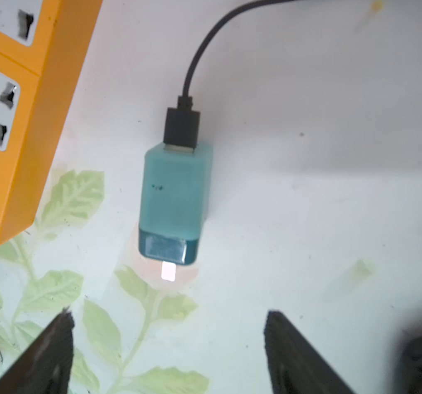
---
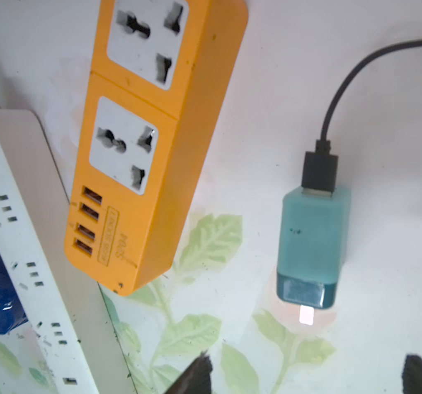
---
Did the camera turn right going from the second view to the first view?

Yes

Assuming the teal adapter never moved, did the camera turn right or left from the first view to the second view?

Left

